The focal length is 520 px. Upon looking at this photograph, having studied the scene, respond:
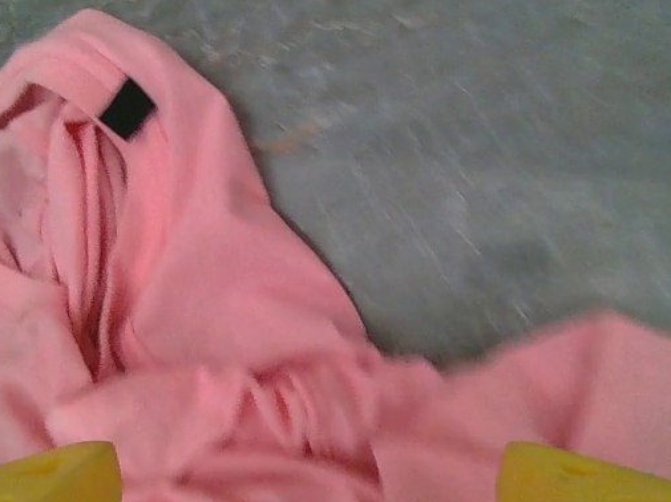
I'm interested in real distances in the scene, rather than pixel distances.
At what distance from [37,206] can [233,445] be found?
145 millimetres

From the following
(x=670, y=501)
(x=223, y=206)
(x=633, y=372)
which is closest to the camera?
(x=670, y=501)

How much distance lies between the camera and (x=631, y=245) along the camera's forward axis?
177mm

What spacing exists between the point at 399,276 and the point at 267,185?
0.07 metres

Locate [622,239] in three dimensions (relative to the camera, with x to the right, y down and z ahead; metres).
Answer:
(0.095, -0.004, 0.178)

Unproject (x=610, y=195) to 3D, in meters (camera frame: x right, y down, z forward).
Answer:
(0.092, -0.018, 0.179)

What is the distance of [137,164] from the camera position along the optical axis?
21.7 centimetres

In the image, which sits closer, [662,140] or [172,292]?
[662,140]

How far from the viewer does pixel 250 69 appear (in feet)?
0.72

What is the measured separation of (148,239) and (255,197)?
0.05m

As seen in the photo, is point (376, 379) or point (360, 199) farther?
point (360, 199)

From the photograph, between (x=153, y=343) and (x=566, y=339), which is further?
(x=153, y=343)

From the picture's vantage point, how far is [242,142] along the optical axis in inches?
8.27

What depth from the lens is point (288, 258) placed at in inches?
7.81

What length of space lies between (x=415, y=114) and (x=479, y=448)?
0.395ft

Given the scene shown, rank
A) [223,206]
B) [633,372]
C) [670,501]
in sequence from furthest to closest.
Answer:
1. [223,206]
2. [633,372]
3. [670,501]

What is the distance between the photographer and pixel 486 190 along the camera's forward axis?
0.19m

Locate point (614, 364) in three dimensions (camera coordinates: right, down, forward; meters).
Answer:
(0.087, 0.036, 0.165)

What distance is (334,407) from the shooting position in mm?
176

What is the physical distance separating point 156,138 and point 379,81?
95mm

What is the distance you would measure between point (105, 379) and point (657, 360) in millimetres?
196

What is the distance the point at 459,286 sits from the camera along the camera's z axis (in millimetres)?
192

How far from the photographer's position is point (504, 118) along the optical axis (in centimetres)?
19.0
